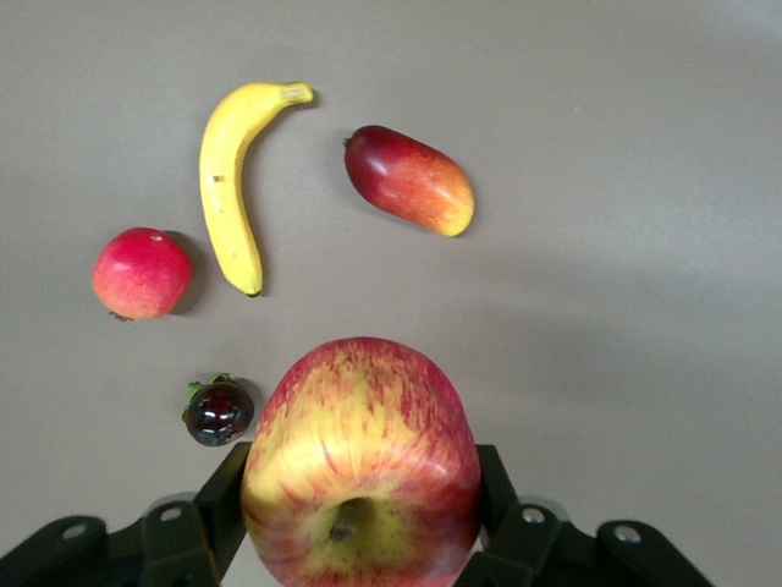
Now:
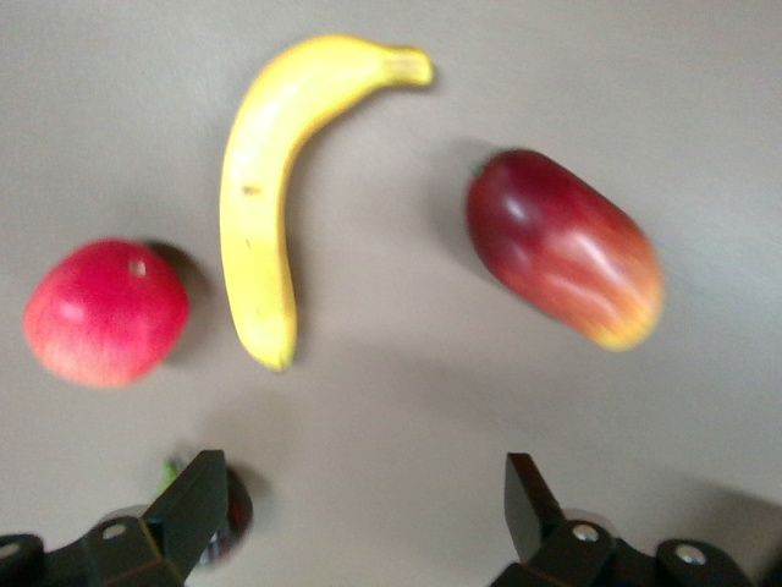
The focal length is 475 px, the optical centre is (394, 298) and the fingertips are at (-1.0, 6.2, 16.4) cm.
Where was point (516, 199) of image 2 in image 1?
[370, 154]
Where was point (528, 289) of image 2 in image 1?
[392, 208]
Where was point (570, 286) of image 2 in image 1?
[413, 201]
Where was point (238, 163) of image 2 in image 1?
[208, 165]
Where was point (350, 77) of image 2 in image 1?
[264, 104]
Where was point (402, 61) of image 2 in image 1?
[293, 90]
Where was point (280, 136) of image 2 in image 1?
[229, 145]
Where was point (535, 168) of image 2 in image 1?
[377, 134]
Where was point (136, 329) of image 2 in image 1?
[160, 274]
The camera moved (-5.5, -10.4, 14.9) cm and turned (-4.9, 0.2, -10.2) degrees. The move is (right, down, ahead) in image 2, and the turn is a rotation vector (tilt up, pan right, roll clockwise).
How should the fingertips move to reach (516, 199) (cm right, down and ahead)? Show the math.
In image 1: (370, 154)
Lens distortion: small
Without the rotation = (370, 154) rotated by (4.9, -0.2, 10.2) degrees = (398, 106)
Shift in x = 398 - 516 = -118 px
Pixels from centre = 398 - 394 = 4 px
Depth = (focal length × move right - pixels from centre × move ahead) / shift = (475 × (-5.5) - 4 × 14.9) / (-118) = (-2612.5 - 59.6) / (-118) = -2672.1 / (-118) = 22.6 cm
Right of the camera = (x - centre x) × depth / focal length = (516 - 394) × 22.6 / 475 = 5.8 cm
Down from the camera = (y - centre y) × depth / focal length = (199 - 298) × 22.6 / 475 = -4.7 cm
Offset = (right, down, depth) - fingertips = (5.8, -4.7, 22.6) - (-1.0, 6.2, 16.4) = (6.8, -10.9, 6.2) cm
Is that point where the fingertips would close? no
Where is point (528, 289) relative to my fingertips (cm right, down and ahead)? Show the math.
In image 1: (392, 208)
Lens distortion: small
Without the rotation = (392, 208) rotated by (4.9, -0.2, 10.2) degrees = (410, 166)
Shift in y = 166 - 289 = -123 px
Pixels from centre = 166 - 298 = -132 px
Depth = (focal length × move down - pixels from centre × move ahead) / shift = (475 × (-10.4) - (-132) × 14.9) / (-123) = (-4940 - (-1966.8)) / (-123) = -2973.2 / (-123) = 24.2 cm
Right of the camera = (x - centre x) × depth / focal length = (528 - 394) × 24.2 / 475 = 6.8 cm
Down from the camera = (y - centre y) × depth / focal length = (289 - 298) × 24.2 / 475 = -0.5 cm
Offset = (right, down, depth) - fingertips = (6.8, -0.5, 24.2) - (-1.0, 6.2, 16.4) = (7.8, -6.7, 7.8) cm
Is that point where the fingertips would close? no
